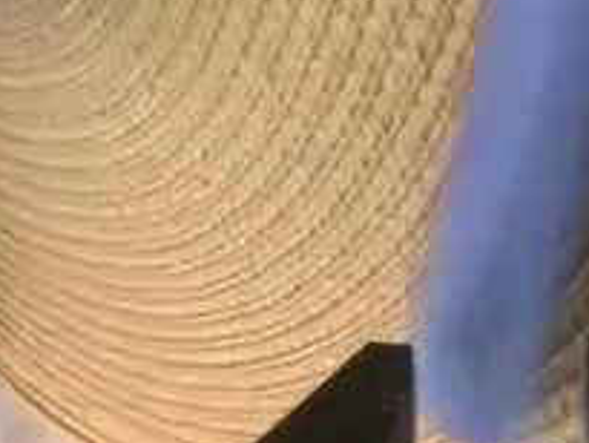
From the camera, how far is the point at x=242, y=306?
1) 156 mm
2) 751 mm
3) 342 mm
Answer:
1
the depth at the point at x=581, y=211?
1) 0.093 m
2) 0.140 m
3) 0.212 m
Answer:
1
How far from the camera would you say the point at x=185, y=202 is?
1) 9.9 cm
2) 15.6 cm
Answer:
2
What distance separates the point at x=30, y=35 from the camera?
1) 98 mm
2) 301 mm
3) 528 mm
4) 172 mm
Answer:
4
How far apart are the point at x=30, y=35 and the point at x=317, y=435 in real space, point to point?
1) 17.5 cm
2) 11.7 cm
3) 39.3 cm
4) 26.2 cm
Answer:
2
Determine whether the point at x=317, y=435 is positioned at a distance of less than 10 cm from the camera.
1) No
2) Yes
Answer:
2
